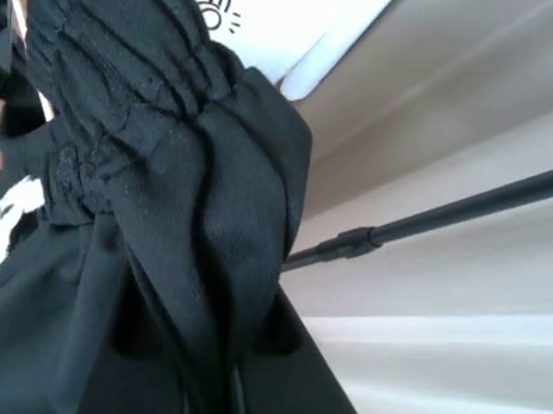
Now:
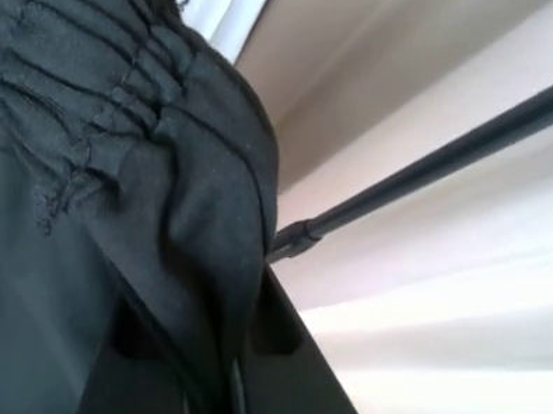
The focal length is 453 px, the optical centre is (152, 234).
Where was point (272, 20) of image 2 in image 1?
[369, 45]
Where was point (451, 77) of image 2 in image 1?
[526, 127]
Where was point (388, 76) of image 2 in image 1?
[466, 115]
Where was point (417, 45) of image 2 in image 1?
[501, 93]
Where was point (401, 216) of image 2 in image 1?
[448, 247]
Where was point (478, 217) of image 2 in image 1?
[522, 260]
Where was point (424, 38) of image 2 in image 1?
[509, 88]
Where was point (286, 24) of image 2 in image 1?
[381, 51]
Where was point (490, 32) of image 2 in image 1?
out of view
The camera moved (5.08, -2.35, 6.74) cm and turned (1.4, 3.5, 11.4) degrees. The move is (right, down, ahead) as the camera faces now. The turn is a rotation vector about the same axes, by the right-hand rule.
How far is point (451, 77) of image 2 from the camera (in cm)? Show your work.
Match in image 1: (526, 127)
Lens distortion: too large to triangulate
Depth by eye ≈ 42.8 cm
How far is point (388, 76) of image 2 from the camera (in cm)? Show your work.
Match in image 1: (466, 115)
Lens distortion: too large to triangulate
Depth by eye ≈ 50.4 cm
